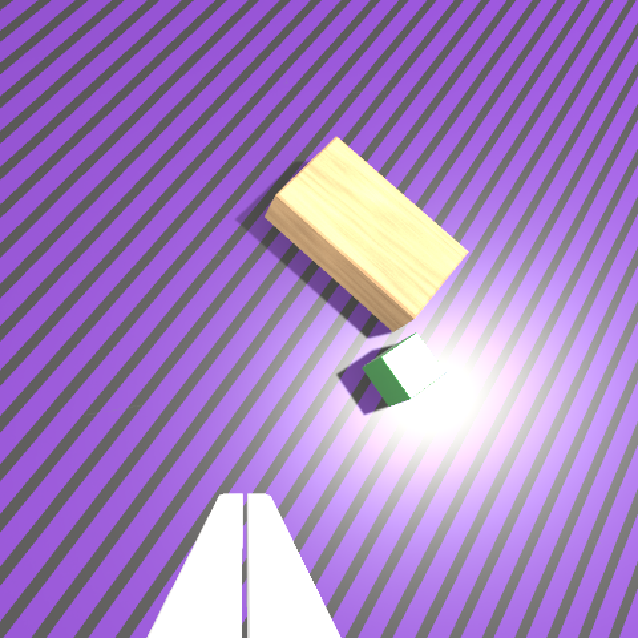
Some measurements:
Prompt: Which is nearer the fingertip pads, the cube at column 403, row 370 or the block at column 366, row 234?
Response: The cube

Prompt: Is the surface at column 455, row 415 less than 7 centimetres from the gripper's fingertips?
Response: Nope

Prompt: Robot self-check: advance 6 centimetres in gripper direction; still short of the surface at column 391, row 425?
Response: Yep

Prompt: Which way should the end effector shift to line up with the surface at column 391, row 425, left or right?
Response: Right

